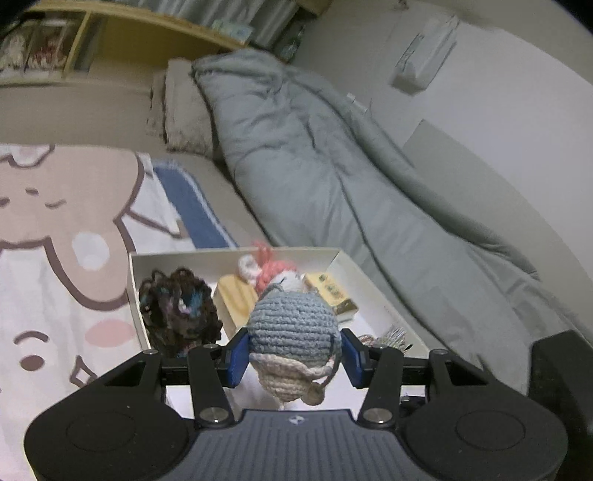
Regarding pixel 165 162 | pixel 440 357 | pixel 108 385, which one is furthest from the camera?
pixel 165 162

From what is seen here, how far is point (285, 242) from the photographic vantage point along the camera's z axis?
0.469 m

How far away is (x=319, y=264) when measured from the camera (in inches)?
16.85

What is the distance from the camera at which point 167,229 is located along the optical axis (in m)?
0.324

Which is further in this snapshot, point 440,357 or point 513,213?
point 513,213

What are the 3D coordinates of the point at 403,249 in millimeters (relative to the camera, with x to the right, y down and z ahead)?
(171, -34, 419)

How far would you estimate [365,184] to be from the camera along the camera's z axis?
51.9 cm

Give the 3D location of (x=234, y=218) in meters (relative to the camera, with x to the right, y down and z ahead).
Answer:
(-0.112, -0.094, 0.488)

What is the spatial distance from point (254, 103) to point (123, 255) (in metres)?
0.504

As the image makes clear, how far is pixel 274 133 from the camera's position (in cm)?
56.5

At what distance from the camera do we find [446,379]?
73 mm

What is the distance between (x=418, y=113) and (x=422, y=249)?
71.2cm

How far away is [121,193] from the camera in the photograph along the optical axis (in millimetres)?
326

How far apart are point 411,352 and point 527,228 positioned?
646mm

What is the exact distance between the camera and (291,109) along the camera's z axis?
65.4 centimetres

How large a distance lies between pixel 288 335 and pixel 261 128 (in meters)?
0.559

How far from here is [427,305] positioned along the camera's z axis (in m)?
0.370

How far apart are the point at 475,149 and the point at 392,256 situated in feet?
2.086

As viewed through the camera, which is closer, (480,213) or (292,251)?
(292,251)

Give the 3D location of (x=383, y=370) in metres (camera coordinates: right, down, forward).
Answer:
(0.029, 0.033, 0.085)

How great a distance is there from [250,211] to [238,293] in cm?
29.0

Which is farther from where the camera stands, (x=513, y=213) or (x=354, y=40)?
(x=354, y=40)

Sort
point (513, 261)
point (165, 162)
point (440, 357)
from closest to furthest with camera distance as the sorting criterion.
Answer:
point (440, 357) < point (165, 162) < point (513, 261)
